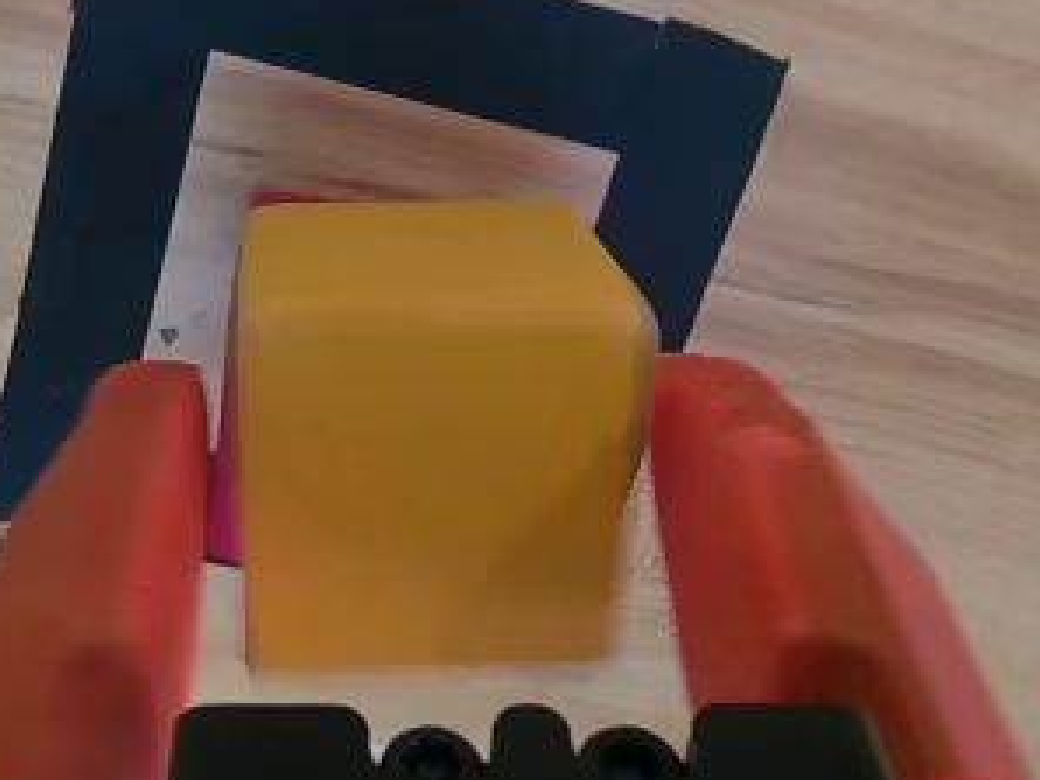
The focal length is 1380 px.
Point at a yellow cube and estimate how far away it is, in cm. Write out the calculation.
Pixel: (439, 355)
Opposite edges: (239, 435), (642, 435)
Span in the image = 642 - 239 = 403 px
Physical span ~ 3.8 cm
Distance = focal length * physical span / span in the image = 1380 * 3.8 / 403 = 13.0 cm
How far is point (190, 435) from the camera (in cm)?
13.5
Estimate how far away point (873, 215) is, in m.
0.21
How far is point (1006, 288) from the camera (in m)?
0.21
